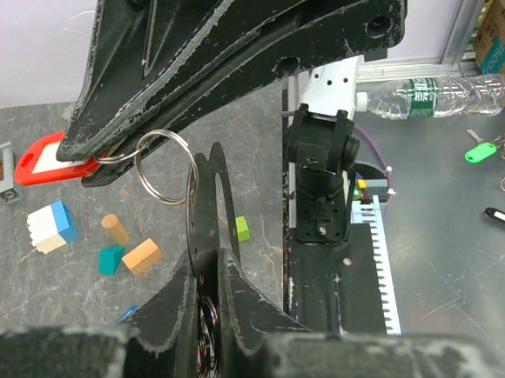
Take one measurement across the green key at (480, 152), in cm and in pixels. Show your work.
Physical span ≈ 5.0 cm
Endpoints: (466, 161), (494, 144)
Apparent span = √((494 - 466)² + (161 - 144)²) = 33 px
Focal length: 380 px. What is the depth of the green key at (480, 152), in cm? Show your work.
Distance from the camera = focal length · physical span / apparent span = 380 · 5.0 / 33 = 57.6 cm
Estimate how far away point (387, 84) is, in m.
0.604
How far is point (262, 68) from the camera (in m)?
0.128
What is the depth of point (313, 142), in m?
0.457
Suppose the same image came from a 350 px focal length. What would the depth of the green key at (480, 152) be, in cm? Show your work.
Distance from the camera = focal length · physical span / apparent span = 350 · 5.0 / 33 = 53.0 cm
